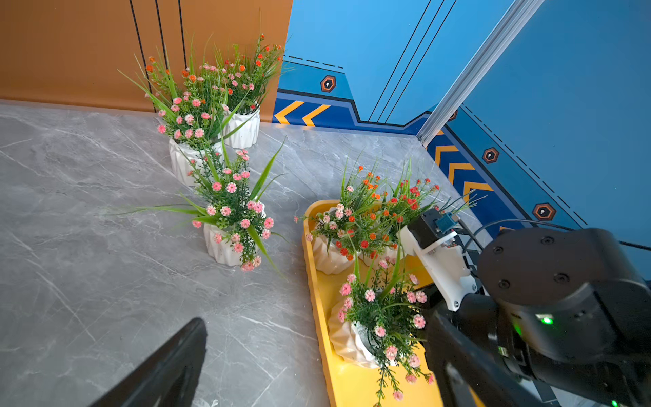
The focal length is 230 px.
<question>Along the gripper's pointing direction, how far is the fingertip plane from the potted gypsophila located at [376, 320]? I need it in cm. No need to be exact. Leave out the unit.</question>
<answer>11</answer>
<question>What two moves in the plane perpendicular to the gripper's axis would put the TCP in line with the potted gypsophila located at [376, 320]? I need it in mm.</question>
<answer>66 to the right, then 143 down</answer>
